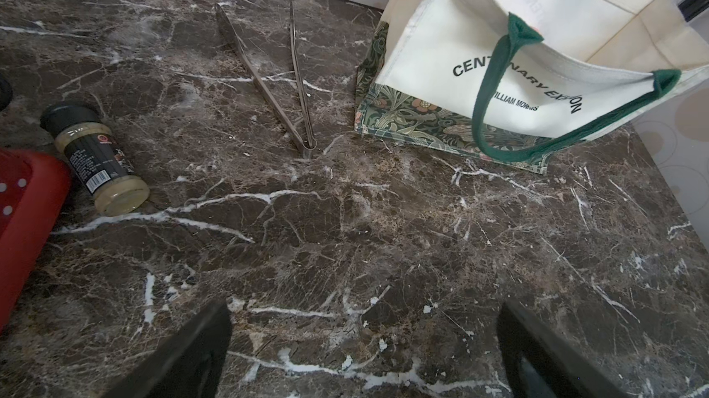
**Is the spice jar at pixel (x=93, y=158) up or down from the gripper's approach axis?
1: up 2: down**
2

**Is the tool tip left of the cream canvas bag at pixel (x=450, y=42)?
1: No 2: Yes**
2

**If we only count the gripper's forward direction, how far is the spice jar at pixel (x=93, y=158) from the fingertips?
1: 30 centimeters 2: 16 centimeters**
2

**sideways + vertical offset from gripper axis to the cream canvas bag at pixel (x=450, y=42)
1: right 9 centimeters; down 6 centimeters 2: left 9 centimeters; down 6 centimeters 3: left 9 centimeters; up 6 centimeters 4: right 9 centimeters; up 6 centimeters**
4

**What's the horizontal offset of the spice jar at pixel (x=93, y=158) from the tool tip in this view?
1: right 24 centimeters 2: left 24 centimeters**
2

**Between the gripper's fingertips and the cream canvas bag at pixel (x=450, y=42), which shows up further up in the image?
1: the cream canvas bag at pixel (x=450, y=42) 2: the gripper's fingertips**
1

